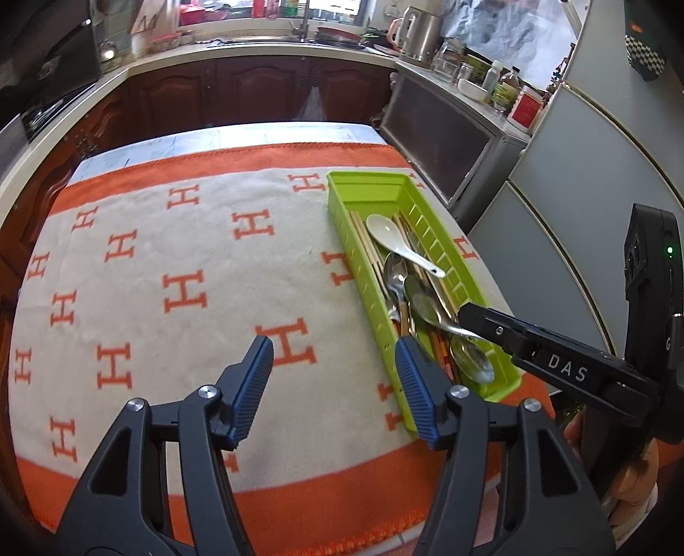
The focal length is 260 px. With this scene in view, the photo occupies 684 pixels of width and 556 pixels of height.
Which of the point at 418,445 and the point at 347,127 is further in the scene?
the point at 347,127

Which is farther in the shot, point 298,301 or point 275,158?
point 275,158

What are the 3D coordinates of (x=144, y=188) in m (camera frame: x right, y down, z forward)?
(-0.282, -0.118, 0.301)

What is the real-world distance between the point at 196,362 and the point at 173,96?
1.013 m

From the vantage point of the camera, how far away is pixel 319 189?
354 millimetres

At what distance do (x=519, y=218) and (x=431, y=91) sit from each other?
1.775ft

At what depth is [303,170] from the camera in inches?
14.79

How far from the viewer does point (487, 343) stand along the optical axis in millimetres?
228

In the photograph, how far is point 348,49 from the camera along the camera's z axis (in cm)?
80.9

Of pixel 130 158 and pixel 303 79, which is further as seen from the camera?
pixel 303 79

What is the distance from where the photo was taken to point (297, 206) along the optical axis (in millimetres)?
326

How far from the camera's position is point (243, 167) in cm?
35.7

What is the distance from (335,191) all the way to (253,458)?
10.85 inches

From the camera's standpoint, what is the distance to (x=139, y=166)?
32.8 centimetres

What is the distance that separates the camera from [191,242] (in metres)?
0.266

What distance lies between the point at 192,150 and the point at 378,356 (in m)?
0.430

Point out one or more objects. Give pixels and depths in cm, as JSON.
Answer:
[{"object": "green tray", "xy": [368, 184], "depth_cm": 33.6}]

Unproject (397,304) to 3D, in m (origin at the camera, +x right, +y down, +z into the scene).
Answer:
(0.061, 0.034, 0.248)
